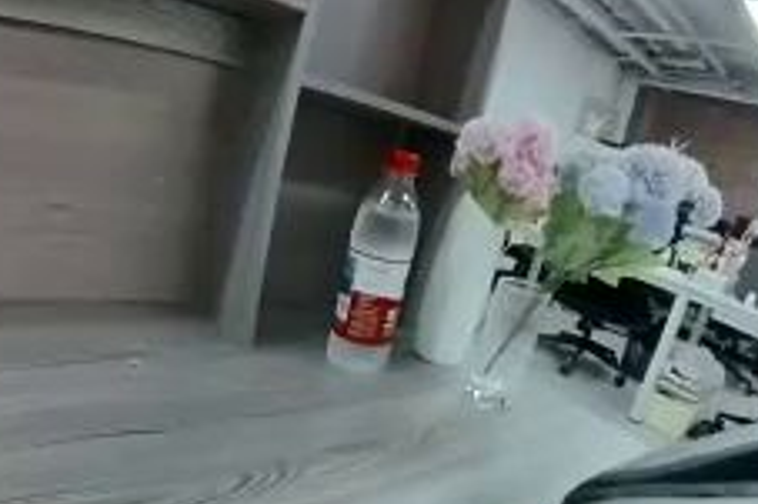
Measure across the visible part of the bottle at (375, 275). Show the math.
Physical span ≈ 21.9 cm
Edges: (356, 367), (401, 152)
Apparent span = sqrt((401 - 356)^2 + (367 - 152)^2) = 220 px
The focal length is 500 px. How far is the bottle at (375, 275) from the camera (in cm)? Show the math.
Depth = focal length * physical span / apparent span = 500 * 21.9 / 220 = 49.8 cm
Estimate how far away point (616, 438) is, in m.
0.536
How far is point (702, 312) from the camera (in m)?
2.661
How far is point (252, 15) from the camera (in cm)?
44.3
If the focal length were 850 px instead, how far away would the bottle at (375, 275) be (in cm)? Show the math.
Depth = focal length * physical span / apparent span = 850 * 21.9 / 220 = 84.6 cm
